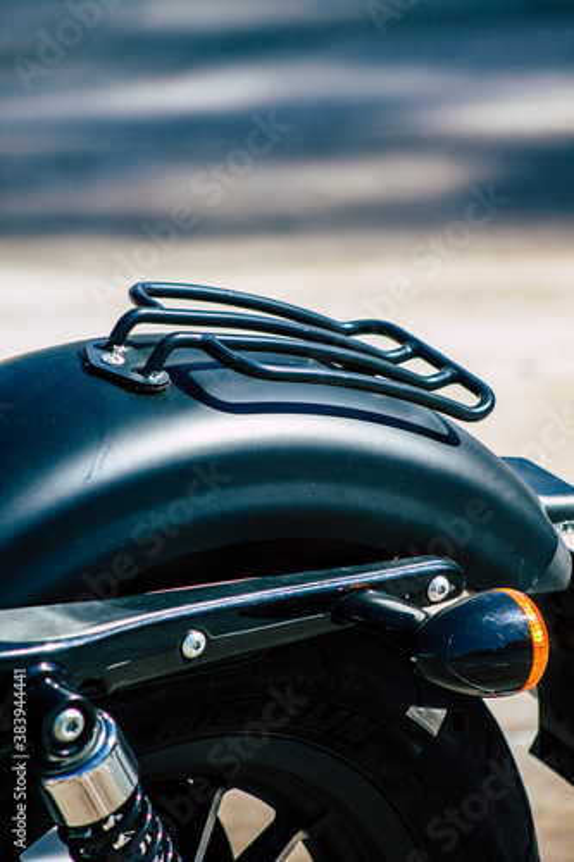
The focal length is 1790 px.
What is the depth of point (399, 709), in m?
1.181
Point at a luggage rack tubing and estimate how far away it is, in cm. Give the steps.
Position in the image: (283, 342)
Edge pixels: (90, 342), (490, 390)
Size in the image = √((490 − 90)² + (390 − 342)²) = 403 px
Real size ≈ 27.4 cm
Distance = focal length × real size / size in the image = 1790 × 27.4 / 403 = 121.7 cm
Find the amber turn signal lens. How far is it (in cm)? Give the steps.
Position in the image: (483, 645)
Edge pixels: (411, 654), (547, 637)
Size in the image = √((547 − 411)² + (654 − 637)²) = 137 px
Real size ≈ 8.4 cm
Distance = focal length × real size / size in the image = 1790 × 8.4 / 137 = 109.8 cm
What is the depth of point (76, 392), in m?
1.143
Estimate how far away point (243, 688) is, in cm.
114.9
